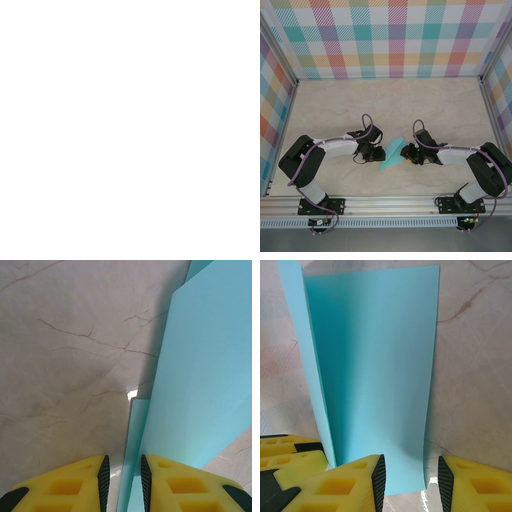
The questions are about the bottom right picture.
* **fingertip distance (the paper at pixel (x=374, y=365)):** 1.9 in
